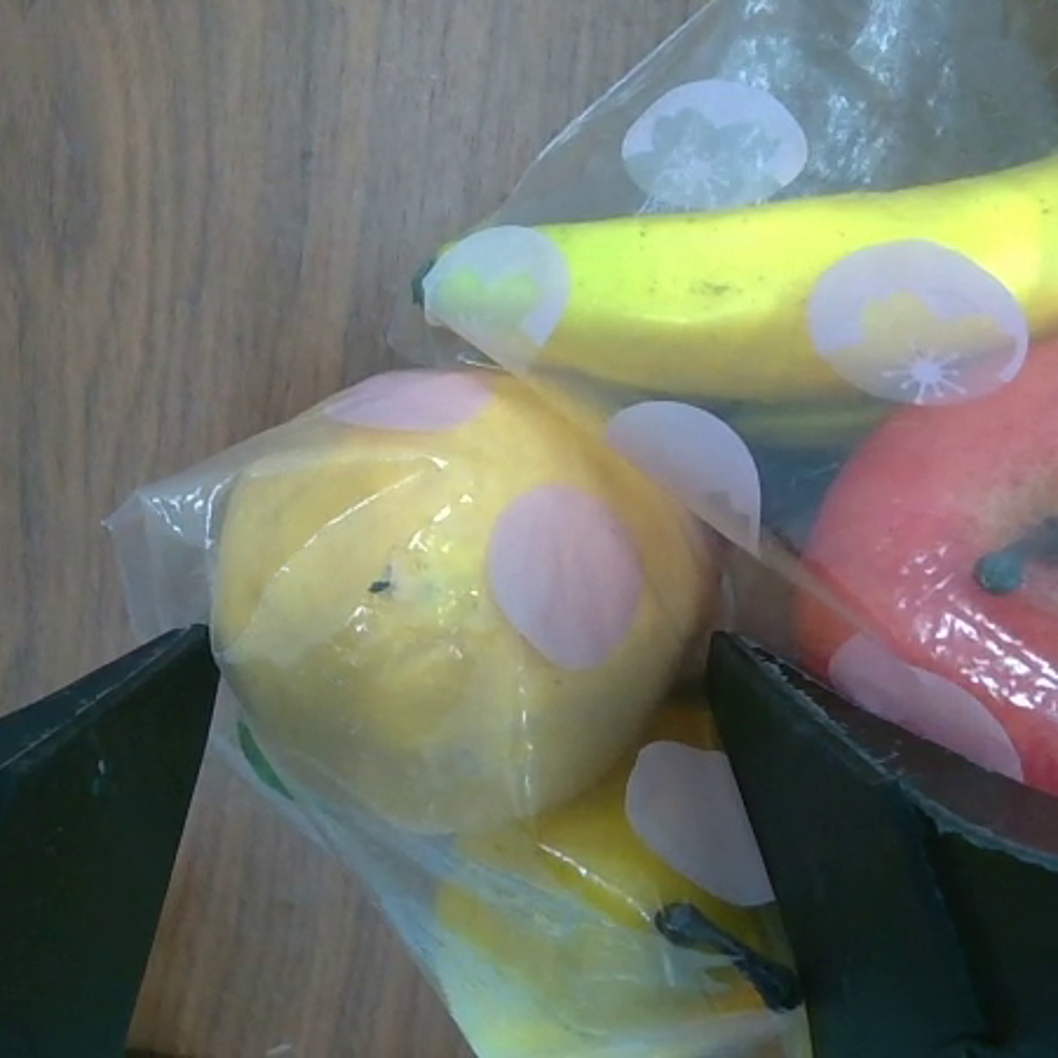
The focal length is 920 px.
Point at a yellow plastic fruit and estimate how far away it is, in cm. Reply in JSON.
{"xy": [460, 599], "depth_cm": 11.8}
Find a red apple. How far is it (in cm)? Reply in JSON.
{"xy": [1023, 554], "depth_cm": 10.7}
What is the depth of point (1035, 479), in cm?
10.9
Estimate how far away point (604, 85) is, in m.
0.183
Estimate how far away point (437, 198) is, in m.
0.186
